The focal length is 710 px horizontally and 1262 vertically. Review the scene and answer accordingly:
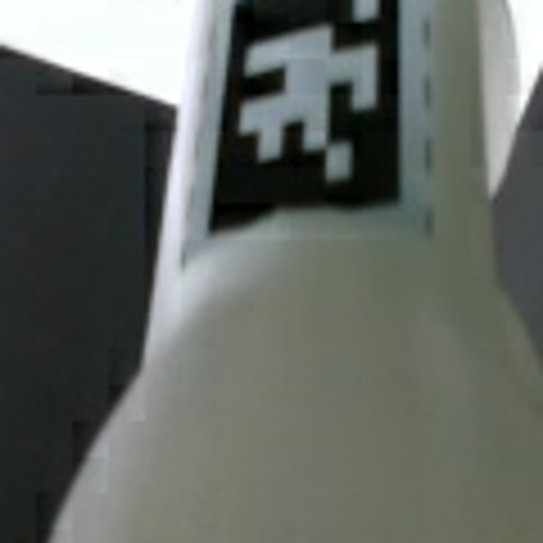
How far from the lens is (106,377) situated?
0.30 meters

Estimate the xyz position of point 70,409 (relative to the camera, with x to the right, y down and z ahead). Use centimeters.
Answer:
(-8.7, 3.4, 30.9)

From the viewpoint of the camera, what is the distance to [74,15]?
0.597 ft

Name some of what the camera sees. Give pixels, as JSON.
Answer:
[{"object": "bulb", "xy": [314, 414]}]

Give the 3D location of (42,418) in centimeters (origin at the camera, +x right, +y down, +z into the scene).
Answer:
(-10.0, 3.6, 31.3)

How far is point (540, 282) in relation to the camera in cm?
26.9

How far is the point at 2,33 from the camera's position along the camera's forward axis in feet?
0.61

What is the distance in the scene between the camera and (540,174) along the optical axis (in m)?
0.25

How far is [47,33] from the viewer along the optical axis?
18.5 cm

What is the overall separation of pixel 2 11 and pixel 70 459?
0.17 metres

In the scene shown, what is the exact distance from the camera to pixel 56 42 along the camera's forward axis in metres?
0.18

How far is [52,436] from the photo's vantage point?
0.32 metres
